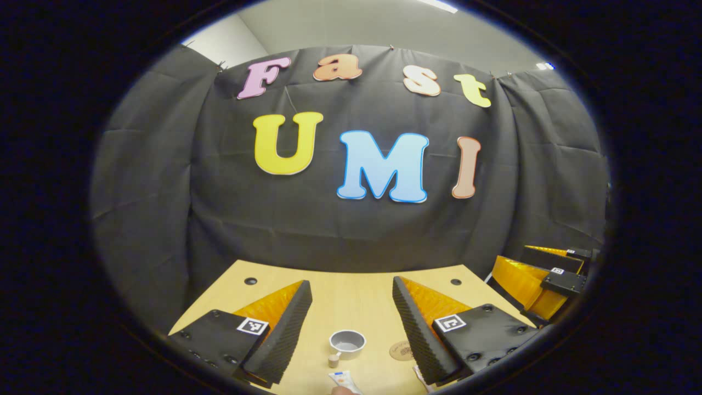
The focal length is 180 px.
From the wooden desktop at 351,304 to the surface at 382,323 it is 0.144 metres.
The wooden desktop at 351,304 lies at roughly 0.517 metres from the camera.
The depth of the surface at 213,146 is 0.666 metres.
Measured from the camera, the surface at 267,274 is 0.631 metres away.
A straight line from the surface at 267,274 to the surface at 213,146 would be 0.781 metres long.
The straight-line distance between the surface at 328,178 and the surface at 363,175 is 0.149 metres.
